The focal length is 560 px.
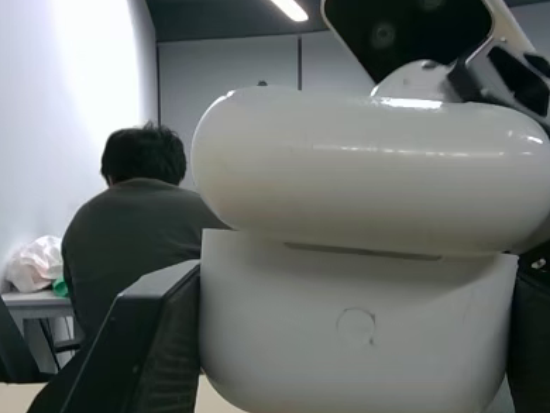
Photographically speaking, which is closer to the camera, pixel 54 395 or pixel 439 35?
pixel 54 395

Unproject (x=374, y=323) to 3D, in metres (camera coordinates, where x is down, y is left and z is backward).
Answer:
(0.018, -0.015, -0.084)

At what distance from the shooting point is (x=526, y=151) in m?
0.074

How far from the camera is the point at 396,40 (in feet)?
0.537

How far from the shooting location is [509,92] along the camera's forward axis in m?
0.115

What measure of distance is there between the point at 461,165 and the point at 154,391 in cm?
4.9

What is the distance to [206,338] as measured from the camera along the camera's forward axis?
3.52 inches

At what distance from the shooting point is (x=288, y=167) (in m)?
0.075

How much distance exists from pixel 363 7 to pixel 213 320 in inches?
4.31

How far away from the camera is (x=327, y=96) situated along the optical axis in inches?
3.19

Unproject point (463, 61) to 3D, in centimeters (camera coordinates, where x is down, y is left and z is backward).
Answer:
(-3.1, -3.9, -11.5)

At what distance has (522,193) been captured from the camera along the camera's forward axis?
2.86 inches

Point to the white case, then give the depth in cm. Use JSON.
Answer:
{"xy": [358, 341], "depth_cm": 8.4}

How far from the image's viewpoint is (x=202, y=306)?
0.091m

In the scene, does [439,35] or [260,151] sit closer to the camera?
[260,151]

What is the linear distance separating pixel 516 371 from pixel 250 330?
1.72 inches

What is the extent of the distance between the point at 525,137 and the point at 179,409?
2.47 inches
